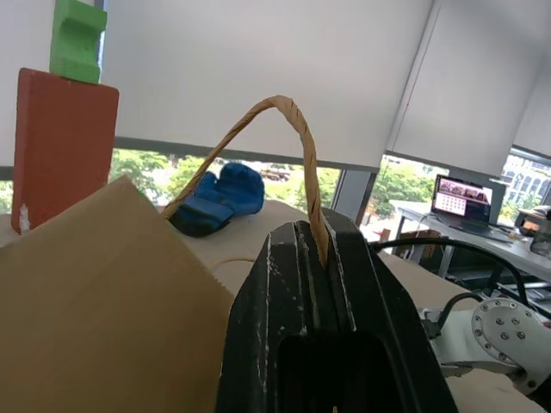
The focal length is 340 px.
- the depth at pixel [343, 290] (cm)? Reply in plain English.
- Pixel [343, 290] is at a depth of 6 cm.
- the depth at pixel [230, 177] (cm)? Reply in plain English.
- Pixel [230, 177] is at a depth of 79 cm.
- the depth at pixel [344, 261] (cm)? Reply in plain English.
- Pixel [344, 261] is at a depth of 7 cm.
